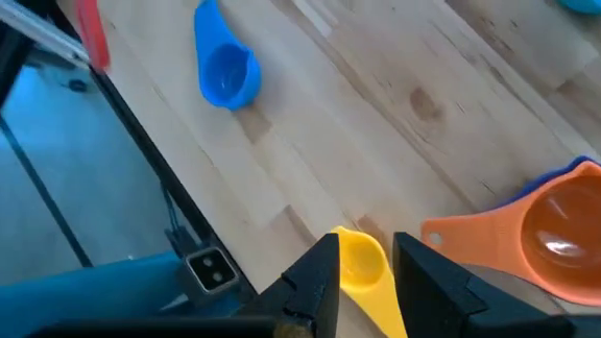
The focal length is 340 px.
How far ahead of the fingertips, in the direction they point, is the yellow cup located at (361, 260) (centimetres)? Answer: 16.5 cm
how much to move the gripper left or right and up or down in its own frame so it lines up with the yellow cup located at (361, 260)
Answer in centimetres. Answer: right 1.2 cm, down 11.1 cm
